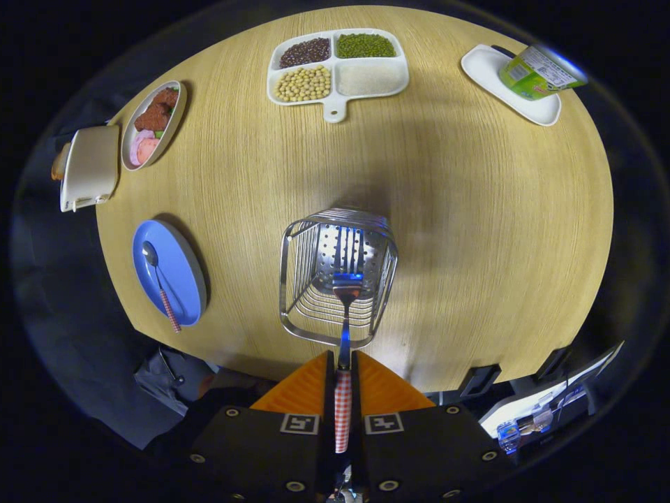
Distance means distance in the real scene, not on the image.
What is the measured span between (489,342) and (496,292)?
0.100 m

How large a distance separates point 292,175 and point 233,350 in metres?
0.374

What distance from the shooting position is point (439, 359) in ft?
0.920

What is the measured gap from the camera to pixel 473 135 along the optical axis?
7.04 inches

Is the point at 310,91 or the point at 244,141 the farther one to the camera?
the point at 244,141

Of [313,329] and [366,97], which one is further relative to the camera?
[313,329]

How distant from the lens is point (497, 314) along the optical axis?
0.778 ft

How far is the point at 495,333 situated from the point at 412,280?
0.168 metres

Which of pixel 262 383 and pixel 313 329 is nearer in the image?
pixel 313 329

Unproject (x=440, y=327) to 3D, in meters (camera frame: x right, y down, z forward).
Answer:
(0.138, 0.113, 0.262)

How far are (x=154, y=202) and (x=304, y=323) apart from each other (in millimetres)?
361

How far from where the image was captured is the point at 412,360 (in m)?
0.290

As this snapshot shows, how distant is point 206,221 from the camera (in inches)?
11.45

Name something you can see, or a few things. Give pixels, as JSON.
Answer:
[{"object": "wire cutlery holder", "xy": [337, 275]}]

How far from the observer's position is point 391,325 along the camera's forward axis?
27.6cm

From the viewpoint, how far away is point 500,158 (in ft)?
0.586

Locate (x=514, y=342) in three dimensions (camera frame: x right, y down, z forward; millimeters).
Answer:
(275, 157, 242)

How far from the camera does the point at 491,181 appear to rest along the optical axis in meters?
0.191
